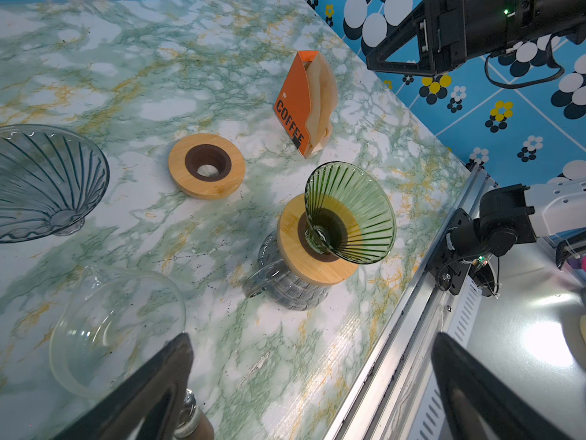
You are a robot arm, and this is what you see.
How far are you from the orange-backed holder at 306,101? Measure from the fingertips. (Unit: inches) -> around 14.6 inches
